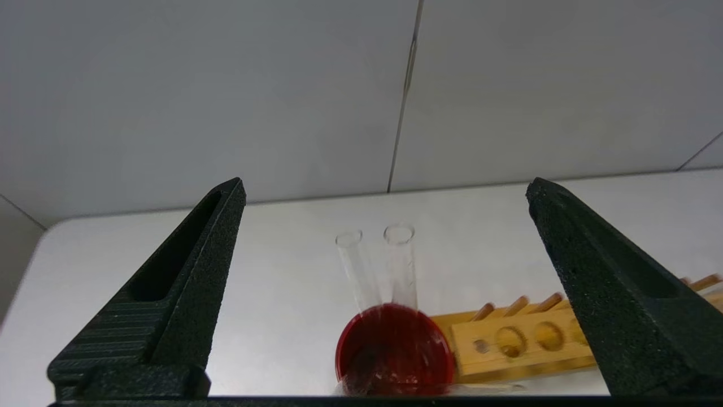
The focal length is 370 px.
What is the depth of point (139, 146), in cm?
34.0
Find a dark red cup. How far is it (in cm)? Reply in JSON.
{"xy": [395, 356], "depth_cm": 30.1}
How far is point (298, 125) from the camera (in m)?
0.339
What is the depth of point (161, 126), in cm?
32.4
